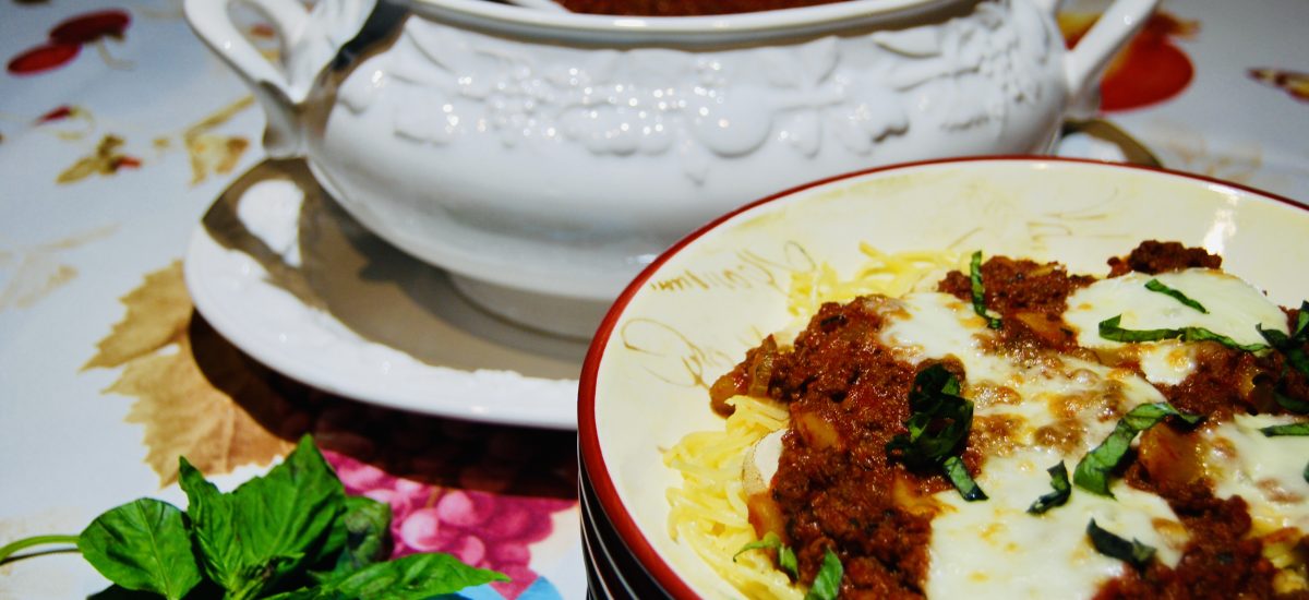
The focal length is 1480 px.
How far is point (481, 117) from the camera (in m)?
0.504
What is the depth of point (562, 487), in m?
0.506
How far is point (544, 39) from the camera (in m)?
0.496
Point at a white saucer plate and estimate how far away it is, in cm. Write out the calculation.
Pixel: (364, 312)
Edges: (195, 229), (572, 415)
Size in the image = sqrt((572 - 195)^2 + (415 - 229)^2) = 420 px
True size ≈ 16.0 cm
Distance = focal length * true size / size in the image = 1480 * 16.0 / 420 = 56.4 cm
